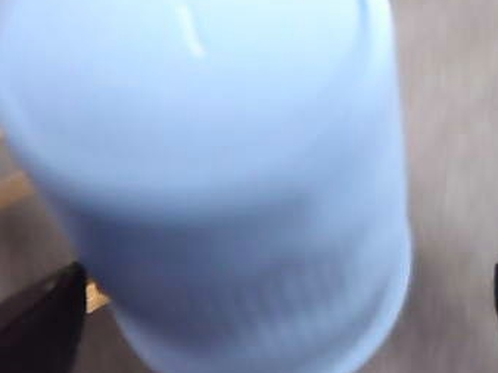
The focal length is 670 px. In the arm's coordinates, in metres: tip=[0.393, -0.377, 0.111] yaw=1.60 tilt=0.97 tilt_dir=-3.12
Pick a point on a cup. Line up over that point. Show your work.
Cup: pixel (209, 115)
Where the gripper would land: (292, 282)
Gap right in the image ≈ -0.011 m
Gap up in the image ≈ -0.004 m
Image right, in the arm's axes = (cos(yaw), sin(yaw)) = (cos(1.60), sin(1.60)) = (-0.029, 1.000)
Image up, in the arm's axes = (-sin(yaw), cos(yaw)) = (-1.000, -0.029)
Move = gap right · image right + gap up · image up = -0.011 · (-0.029, 1.000) + (-0.004) · (-1.000, -0.029) = (0.004, -0.011) m
New position = tip + move = (0.393, -0.377) + (0.004, -0.011) = (0.397, -0.388) m
Distance to move = √(0.004² + (-0.011)²) = 0.012 m
Lined up before the move (within 0.02 m)? 0.012 < 0.02, so yes
